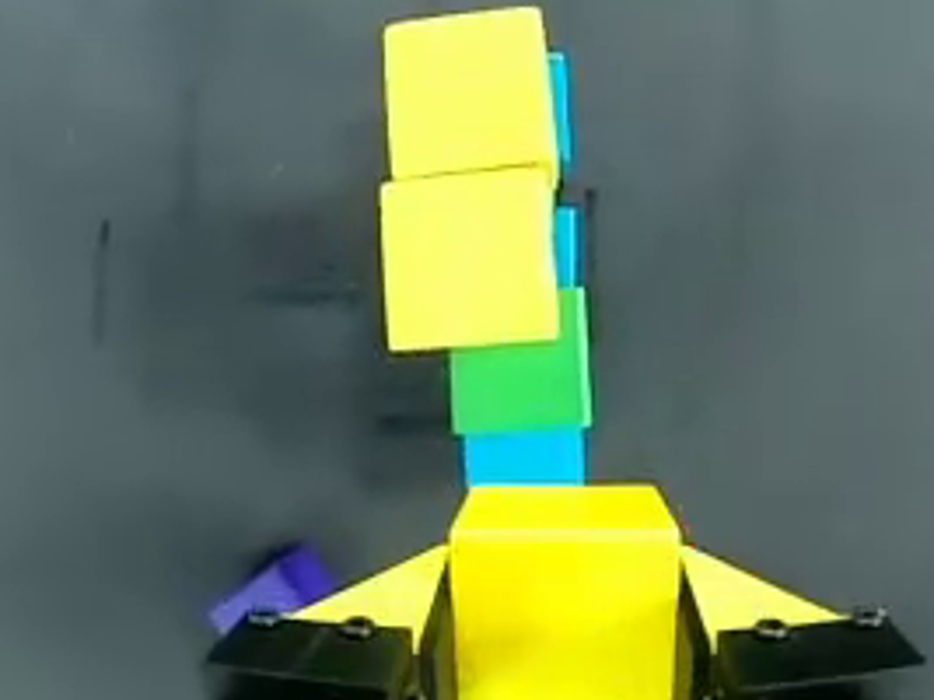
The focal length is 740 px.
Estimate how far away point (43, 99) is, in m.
0.222
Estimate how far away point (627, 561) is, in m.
0.098
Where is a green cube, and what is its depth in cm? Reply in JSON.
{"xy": [508, 386], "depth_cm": 15.6}
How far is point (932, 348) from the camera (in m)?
0.217
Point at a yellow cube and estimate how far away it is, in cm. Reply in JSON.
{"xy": [470, 278], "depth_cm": 13.0}
